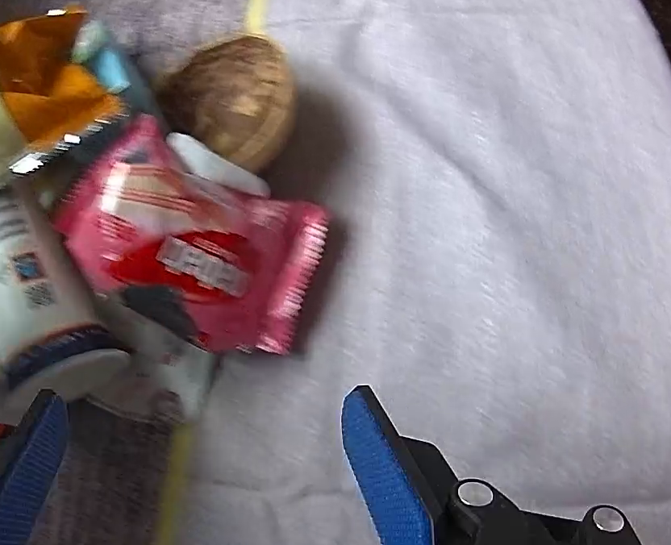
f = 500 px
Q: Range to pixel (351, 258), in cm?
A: Estimated at 22.2 cm.
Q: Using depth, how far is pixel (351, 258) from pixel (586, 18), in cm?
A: About 20.9 cm.
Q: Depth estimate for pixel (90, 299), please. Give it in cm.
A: It's 19.5 cm away.
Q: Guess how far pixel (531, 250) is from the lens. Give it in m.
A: Maybe 0.208 m.
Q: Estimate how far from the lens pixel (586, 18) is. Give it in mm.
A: Approximately 243 mm.
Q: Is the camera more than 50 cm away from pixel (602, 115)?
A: No
